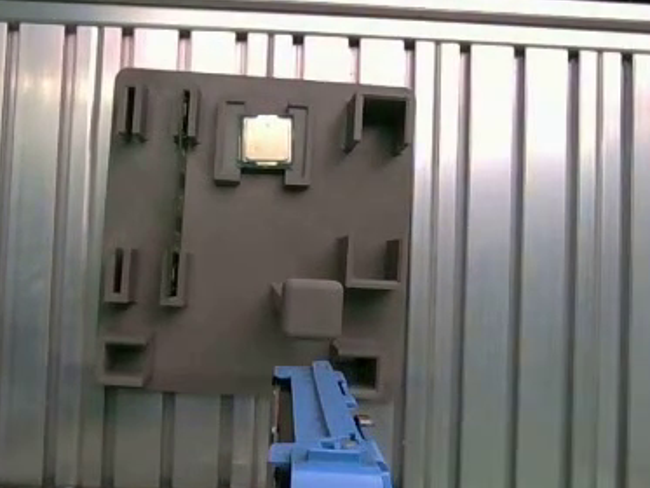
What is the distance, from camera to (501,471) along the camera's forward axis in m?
0.488

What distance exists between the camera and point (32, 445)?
0.453 m

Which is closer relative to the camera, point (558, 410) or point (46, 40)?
point (46, 40)

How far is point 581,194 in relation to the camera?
1.637 ft

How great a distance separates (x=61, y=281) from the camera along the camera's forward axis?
18.02 inches

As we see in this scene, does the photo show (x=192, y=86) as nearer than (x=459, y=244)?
Yes

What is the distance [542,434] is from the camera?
492 mm

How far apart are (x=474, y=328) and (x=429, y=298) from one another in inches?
1.50

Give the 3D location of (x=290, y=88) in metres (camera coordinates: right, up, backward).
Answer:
(-0.024, 0.106, -0.467)

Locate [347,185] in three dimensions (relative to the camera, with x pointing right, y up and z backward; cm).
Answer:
(1.5, 4.0, -47.2)

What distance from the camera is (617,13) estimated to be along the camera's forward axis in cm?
50.2

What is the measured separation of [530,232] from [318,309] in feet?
0.734

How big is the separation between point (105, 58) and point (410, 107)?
21.1 centimetres

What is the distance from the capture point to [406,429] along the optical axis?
48.2cm

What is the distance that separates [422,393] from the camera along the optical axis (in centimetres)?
48.4

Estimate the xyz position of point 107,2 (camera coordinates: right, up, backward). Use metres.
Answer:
(-0.153, 0.169, -0.471)

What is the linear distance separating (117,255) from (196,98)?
11.4 cm

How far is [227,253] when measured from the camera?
0.462 metres

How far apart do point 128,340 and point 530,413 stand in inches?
11.05

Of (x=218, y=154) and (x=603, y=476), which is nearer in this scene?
(x=218, y=154)

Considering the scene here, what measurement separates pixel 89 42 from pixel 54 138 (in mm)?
71
